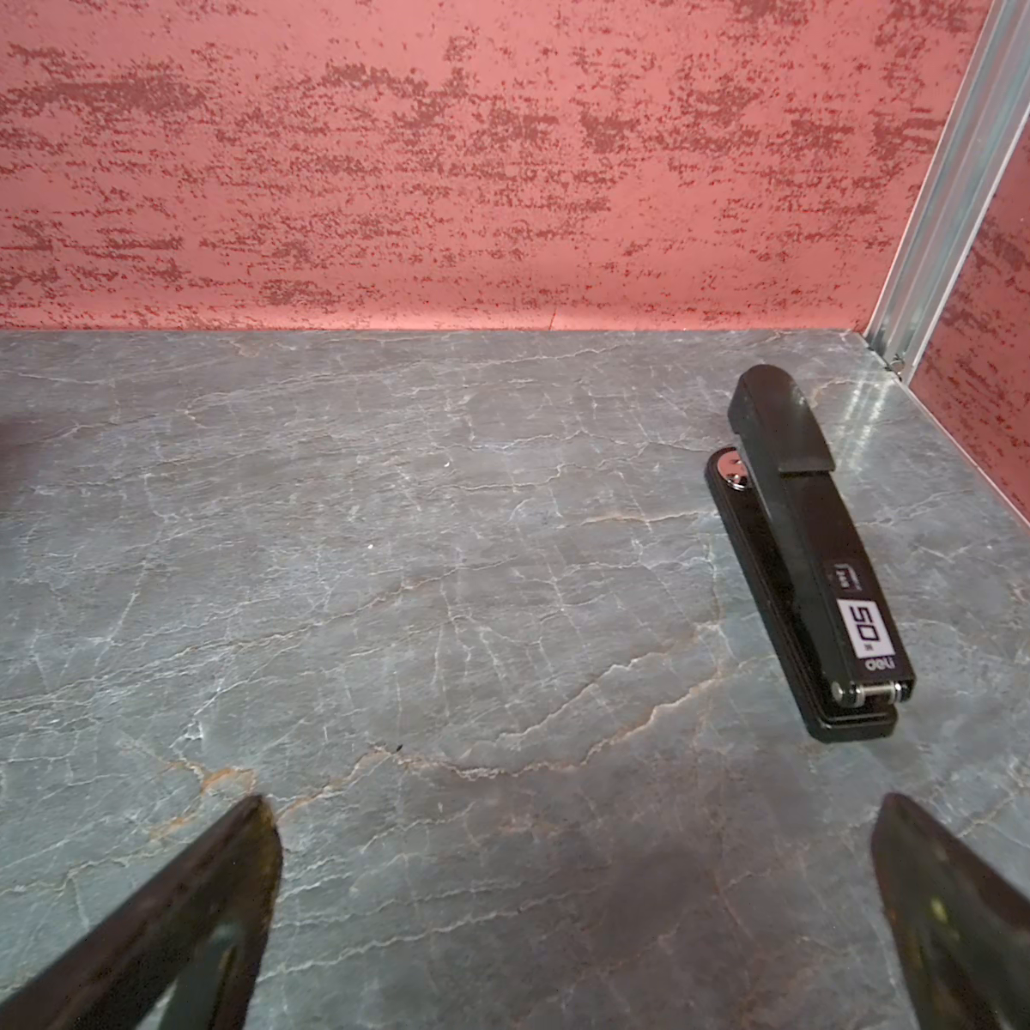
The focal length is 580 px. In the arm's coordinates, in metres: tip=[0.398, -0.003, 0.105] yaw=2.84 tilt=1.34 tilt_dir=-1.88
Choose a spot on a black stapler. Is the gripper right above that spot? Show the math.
Black stapler: at (805, 551)
Going straight down, the gripper lands at: (573, 995)
Error right in the image ≈ 0.085 m
Error up in the image ≈ 0.115 m
Image right, in the arm's axes = (cos(yaw), sin(yaw)) = (cos(2.84), sin(2.84)) = (-0.955, 0.297)
Image up, in the arm's axes = (-sin(yaw), cos(yaw)) = (-0.297, -0.955)
Move = error right × image right + error up × image up = 0.085 × (-0.955, 0.297) + 0.115 × (-0.297, -0.955) = (-0.115, -0.085) m
Target = tip + move = (0.398, -0.003) + (-0.115, -0.085) = (0.283, -0.088) m
Distance to move = √((-0.115)² + (-0.085)²) = 0.143 m
Lined up (within 0.02 m)? 0.143 ≥ 0.02, so no
